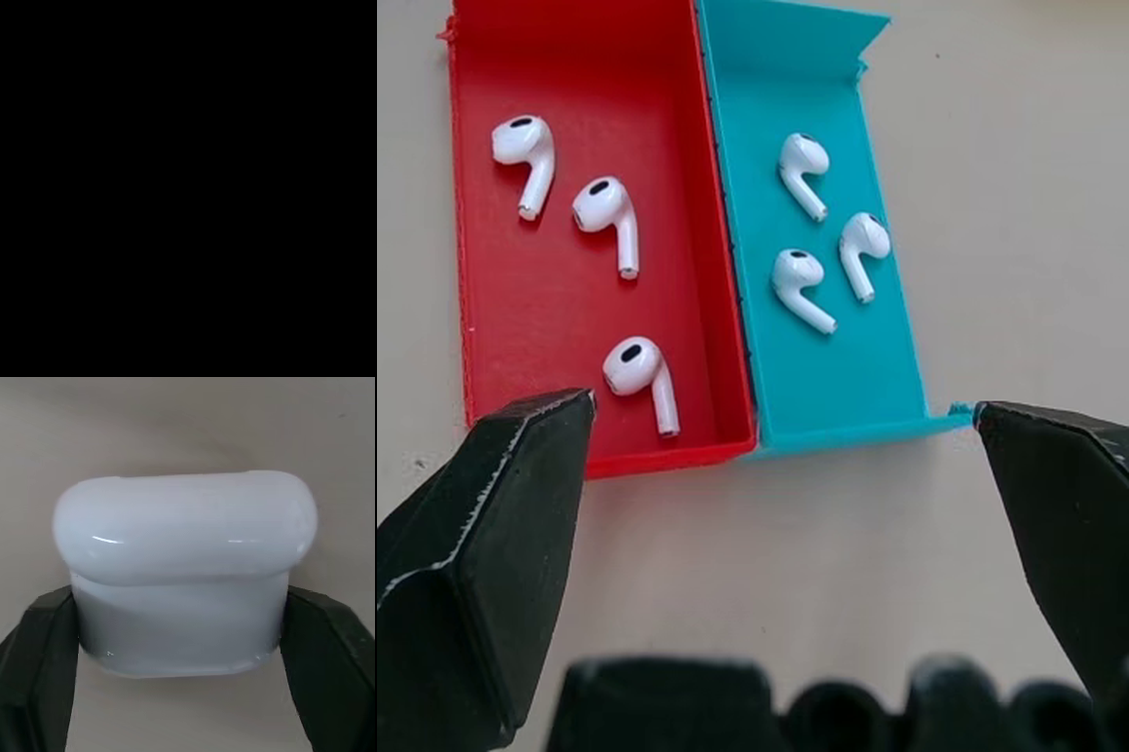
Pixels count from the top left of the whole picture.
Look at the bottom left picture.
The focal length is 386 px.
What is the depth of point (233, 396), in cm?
8.4
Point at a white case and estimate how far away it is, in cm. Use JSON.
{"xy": [183, 565], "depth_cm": 7.2}
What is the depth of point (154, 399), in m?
0.085
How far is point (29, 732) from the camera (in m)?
0.063
